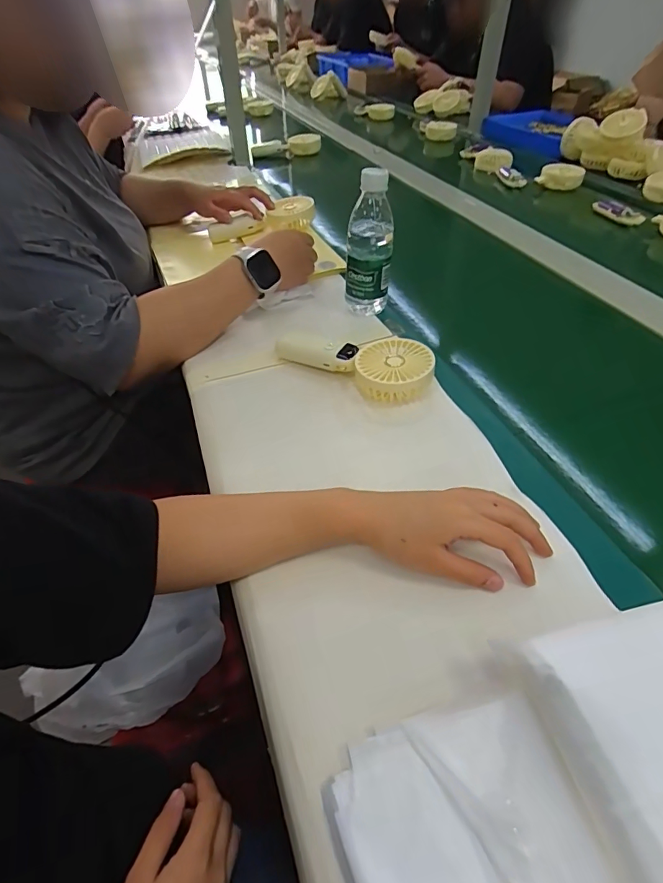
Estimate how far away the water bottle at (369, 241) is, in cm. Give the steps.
Opposite edges: (376, 167), (364, 314)
Physical size ≈ 19.5 cm
Size in the image = √((376 − 364)² + (314 − 167)²) = 147 px
Focal length ≈ 460 px
Distance from the camera = focal length × physical size / size in the image = 460 × 19.5 / 147 = 61.0 cm
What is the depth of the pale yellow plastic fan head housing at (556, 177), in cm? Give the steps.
Opposite edges: (535, 177), (582, 183)
Physical size ≈ 10.6 cm
Size in the image = √((582 − 535)² + (183 − 177)²) = 47 px
Distance from the camera = focal length × physical size / size in the image = 460 × 10.6 / 47 = 103.7 cm
